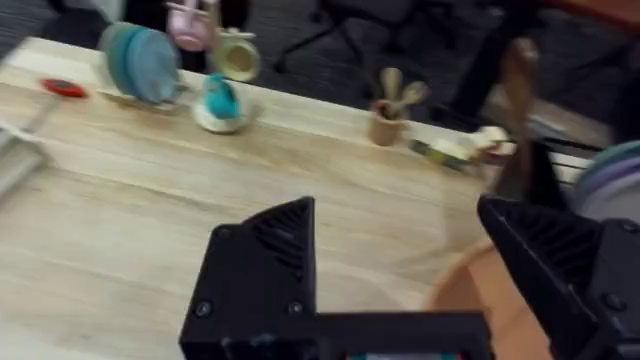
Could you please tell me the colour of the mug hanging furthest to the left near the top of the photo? Pink.
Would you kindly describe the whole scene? A light wooden tabletop is seen from above a black two-fingered gripper, and the picture is somewhat blurry. Along the far edge are upright plates, hanging mugs, a teal object on a whitish base and a small brown container holding wooden utensils. A tan rounded object is partly hidden by the gripper at the lower right, and office chairs stand on a dark floor in the background.
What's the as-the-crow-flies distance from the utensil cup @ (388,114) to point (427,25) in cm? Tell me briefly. Best guess: 222 cm.
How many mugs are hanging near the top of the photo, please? Two.
